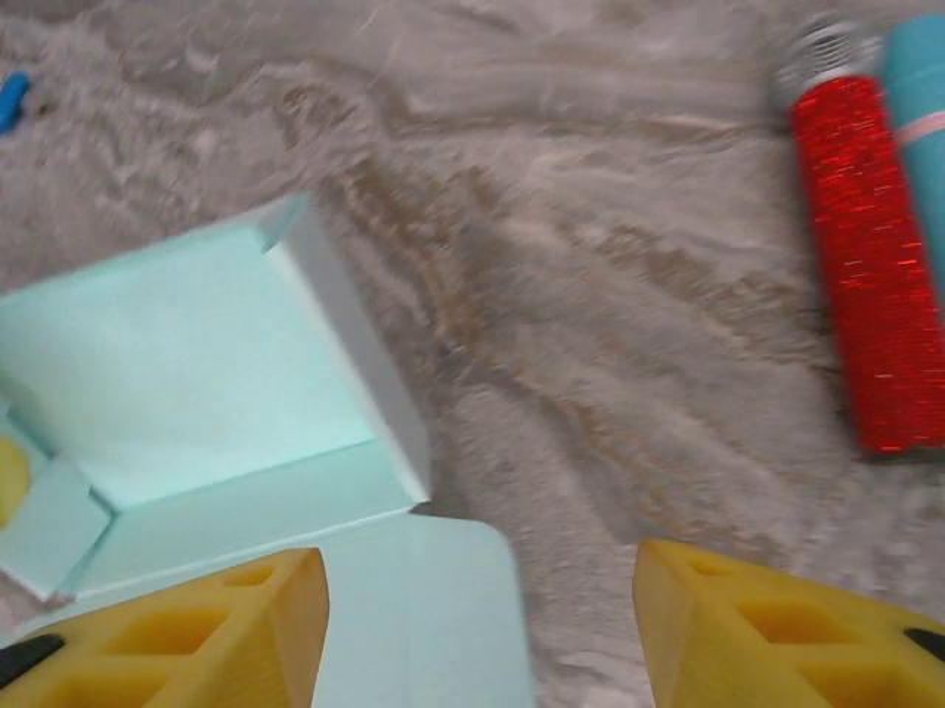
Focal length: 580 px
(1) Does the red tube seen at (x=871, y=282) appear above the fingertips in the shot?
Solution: yes
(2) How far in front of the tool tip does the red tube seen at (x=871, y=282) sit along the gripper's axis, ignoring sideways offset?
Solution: 17.3 centimetres
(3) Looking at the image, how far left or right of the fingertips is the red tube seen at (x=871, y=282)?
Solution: 17.6 centimetres right
